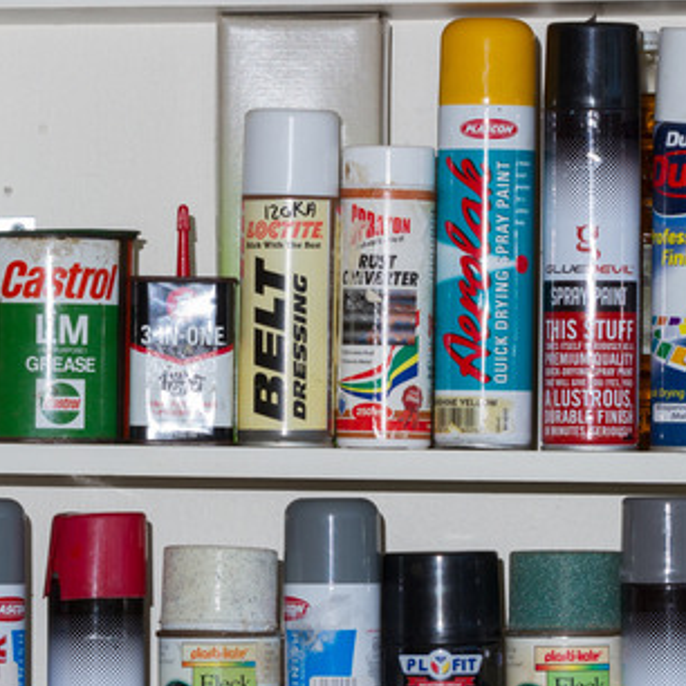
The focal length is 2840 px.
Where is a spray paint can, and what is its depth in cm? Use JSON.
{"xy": [485, 238], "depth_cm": 162.3}
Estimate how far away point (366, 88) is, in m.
1.686
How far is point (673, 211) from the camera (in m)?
1.603
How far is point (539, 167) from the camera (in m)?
1.674
